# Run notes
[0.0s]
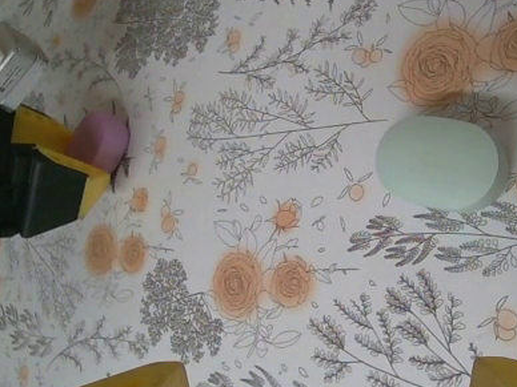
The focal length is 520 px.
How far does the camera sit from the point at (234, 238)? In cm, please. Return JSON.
{"result_cm": 33.0}

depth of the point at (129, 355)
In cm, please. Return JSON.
{"result_cm": 38.0}

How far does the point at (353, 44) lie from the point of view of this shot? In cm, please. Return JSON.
{"result_cm": 29.1}

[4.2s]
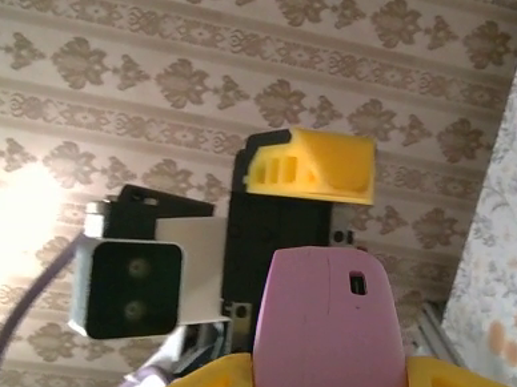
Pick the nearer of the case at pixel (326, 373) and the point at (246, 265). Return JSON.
{"result": "case at pixel (326, 373)"}

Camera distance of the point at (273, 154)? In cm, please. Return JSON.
{"result_cm": 20.7}

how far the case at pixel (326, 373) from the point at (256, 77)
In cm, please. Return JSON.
{"result_cm": 66.9}

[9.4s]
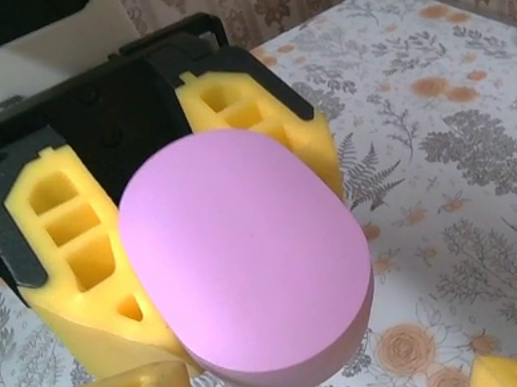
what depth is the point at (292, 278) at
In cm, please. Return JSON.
{"result_cm": 9.3}

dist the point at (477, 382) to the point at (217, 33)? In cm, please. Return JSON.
{"result_cm": 13.8}

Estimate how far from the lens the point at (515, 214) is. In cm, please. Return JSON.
{"result_cm": 41.4}

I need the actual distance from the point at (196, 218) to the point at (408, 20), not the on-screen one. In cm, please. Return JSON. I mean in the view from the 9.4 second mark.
{"result_cm": 67.8}

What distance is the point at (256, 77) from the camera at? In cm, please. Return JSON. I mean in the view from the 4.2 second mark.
{"result_cm": 72.3}

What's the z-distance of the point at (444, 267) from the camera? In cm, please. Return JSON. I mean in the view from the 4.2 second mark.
{"result_cm": 80.0}

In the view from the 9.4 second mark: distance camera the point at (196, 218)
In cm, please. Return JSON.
{"result_cm": 10.2}

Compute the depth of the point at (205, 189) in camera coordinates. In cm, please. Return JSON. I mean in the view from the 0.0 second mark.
{"result_cm": 35.4}

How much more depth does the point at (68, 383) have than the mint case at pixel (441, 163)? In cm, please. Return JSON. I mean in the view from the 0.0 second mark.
{"result_cm": 20.4}

